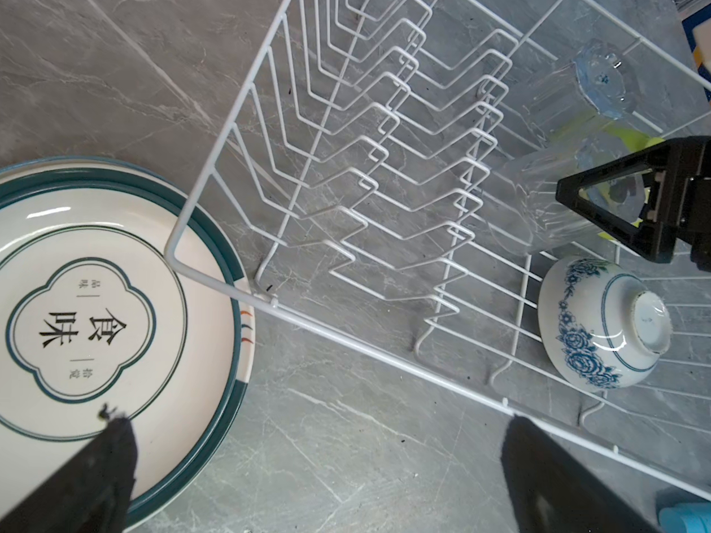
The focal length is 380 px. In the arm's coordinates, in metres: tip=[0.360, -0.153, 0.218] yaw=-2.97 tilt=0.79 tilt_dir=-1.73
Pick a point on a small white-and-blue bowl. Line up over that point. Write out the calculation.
Small white-and-blue bowl: pixel (597, 324)
Where the gripper would land: (240, 379)
Offset right in the image ≈ 0.286 m
Offset up in the image ≈ 0.032 m
Image right, in the arm's axes = (cos(yaw), sin(yaw)) = (cos(-2.97), sin(-2.97)) = (-0.985, -0.171)
Image up, in the arm's axes = (-sin(yaw), cos(yaw)) = (0.171, -0.985)
Move = offset right × image right + offset up × image up = 0.286 × (-0.985, -0.171) + 0.032 × (0.171, -0.985) = (-0.276, -0.080) m
Goal = tip + move = (0.360, -0.153) + (-0.276, -0.080) = (0.084, -0.233) m
Distance to move = √((-0.276)² + (-0.080)²) = 0.287 m
Lined up before the move (within 0.02 m)? 0.287 ≥ 0.02, so no
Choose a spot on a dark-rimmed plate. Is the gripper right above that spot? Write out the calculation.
Dark-rimmed plate: pixel (46, 343)
Where the gripper would land: (240, 379)
Offset right in the image ≈ -0.112 m
Offset up in the image ≈ 0.021 m
Image right, in the arm's axes = (cos(yaw), sin(yaw)) = (cos(-2.97), sin(-2.97)) = (-0.985, -0.171)
Image up, in the arm's axes = (-sin(yaw), cos(yaw)) = (0.171, -0.985)
Move = offset right × image right + offset up × image up = -0.112 × (-0.985, -0.171) + 0.021 × (0.171, -0.985) = (0.114, -0.002) m
Goal = tip + move = (0.360, -0.153) + (0.114, -0.002) = (0.474, -0.155) m
Distance to move = √(0.114² + (-0.002)²) = 0.114 m
Lined up (within 0.02 m)? 0.114 ≥ 0.02, so no
